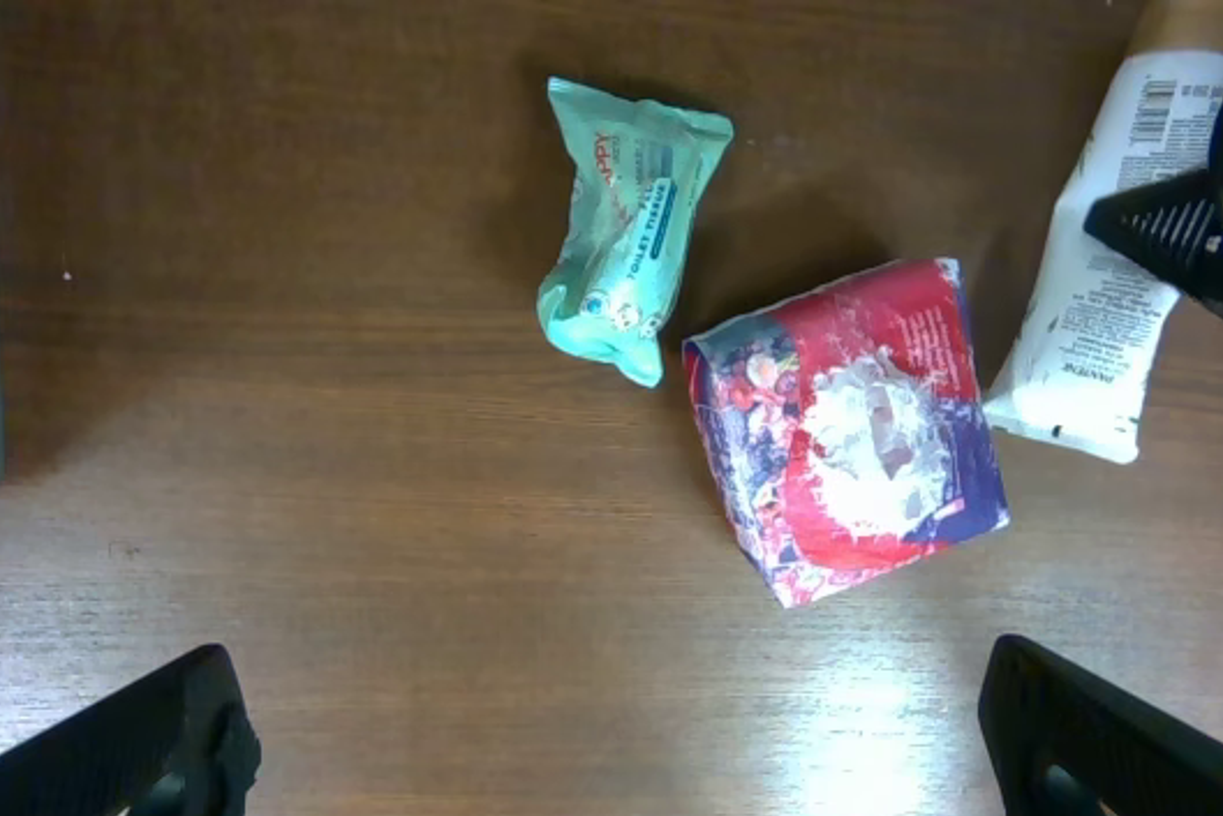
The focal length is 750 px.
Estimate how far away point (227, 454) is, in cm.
35.1
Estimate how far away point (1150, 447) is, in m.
0.41
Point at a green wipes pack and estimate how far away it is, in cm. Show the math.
Location: (643, 146)
Endpoints: (583, 356), (642, 102)
Size in the image = sqrt((642 - 583)^2 + (356 - 102)^2) = 261 px
Physical size: about 11.2 cm
Depth = focal length * physical size / size in the image = 750 * 11.2 / 261 = 32.2 cm
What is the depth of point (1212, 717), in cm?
45.3
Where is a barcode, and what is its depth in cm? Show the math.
Location: (1152, 119)
Endpoints: (1145, 143), (1160, 82)
Size in the image = sqrt((1160 - 1145)^2 + (143 - 82)^2) = 63 px
Physical size: about 2.7 cm
Depth = focal length * physical size / size in the image = 750 * 2.7 / 63 = 32.1 cm
